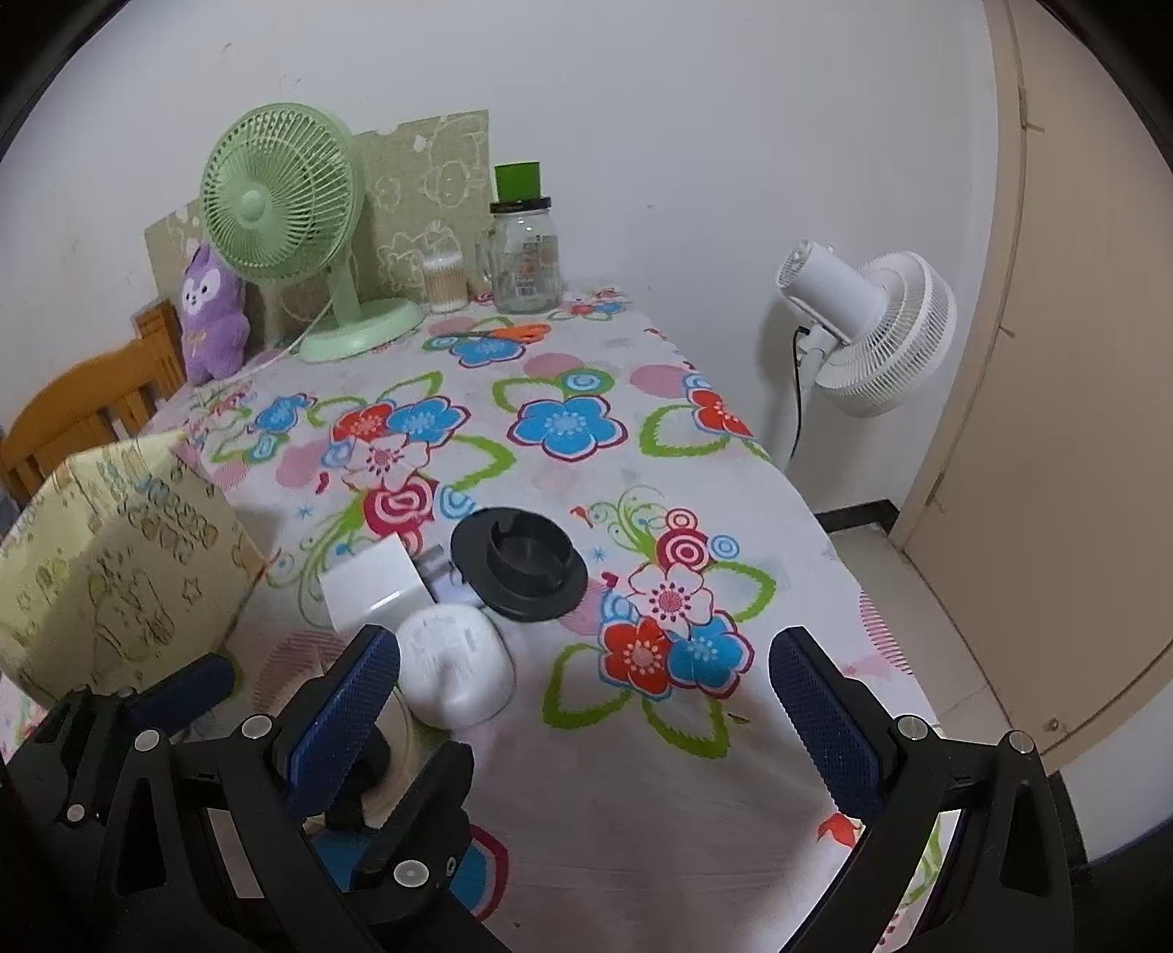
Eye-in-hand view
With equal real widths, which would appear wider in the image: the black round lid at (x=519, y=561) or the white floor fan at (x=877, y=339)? The black round lid
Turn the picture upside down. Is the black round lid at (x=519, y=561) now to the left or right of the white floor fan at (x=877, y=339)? Right
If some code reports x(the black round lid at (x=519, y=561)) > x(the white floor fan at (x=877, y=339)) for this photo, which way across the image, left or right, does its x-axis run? Left
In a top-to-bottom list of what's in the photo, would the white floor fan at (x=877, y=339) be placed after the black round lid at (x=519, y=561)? No
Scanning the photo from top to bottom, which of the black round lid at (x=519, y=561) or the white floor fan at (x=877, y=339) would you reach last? The black round lid
